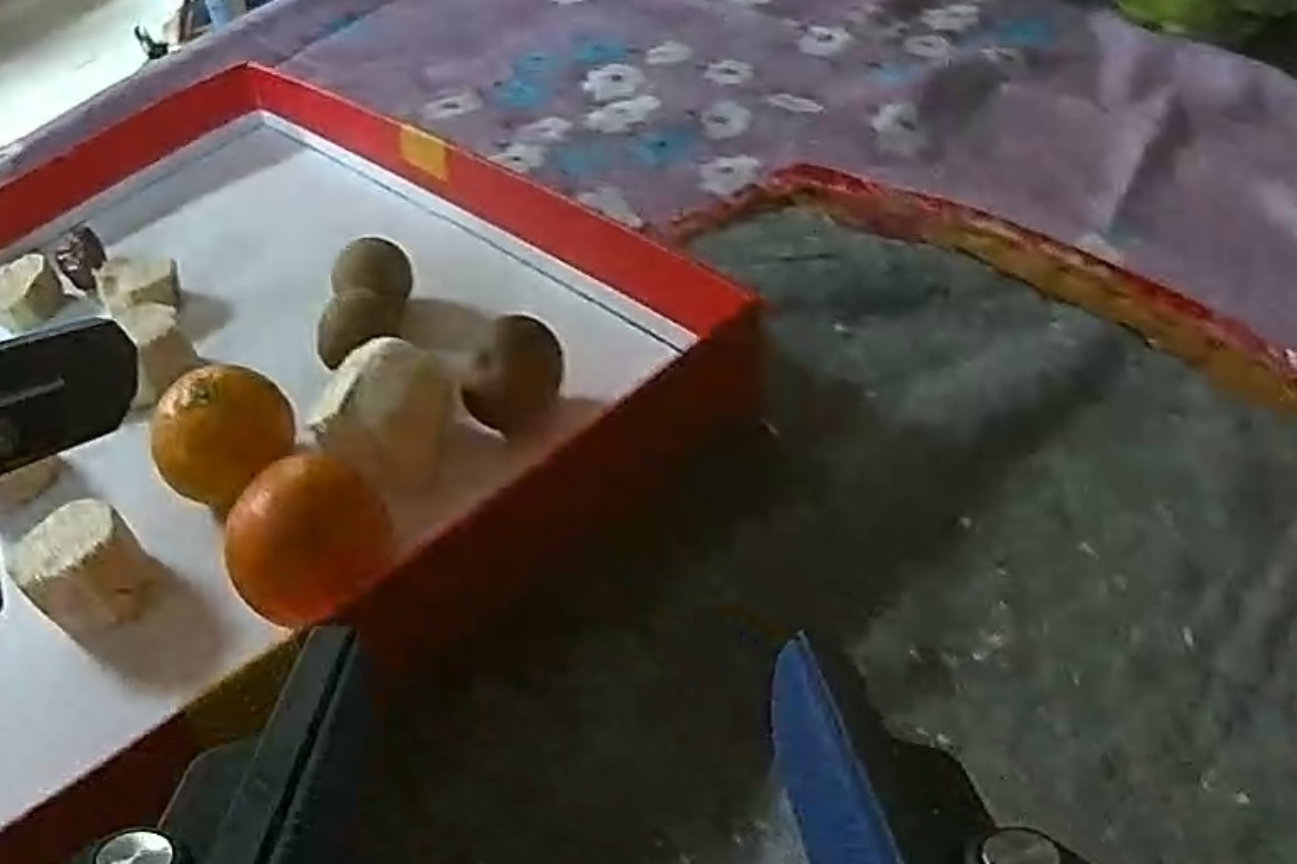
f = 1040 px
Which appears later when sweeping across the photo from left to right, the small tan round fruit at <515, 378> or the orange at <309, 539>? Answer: the small tan round fruit
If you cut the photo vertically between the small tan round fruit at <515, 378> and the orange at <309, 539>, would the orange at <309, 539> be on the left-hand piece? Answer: yes
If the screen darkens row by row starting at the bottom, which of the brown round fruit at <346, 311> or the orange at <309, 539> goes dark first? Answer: the orange
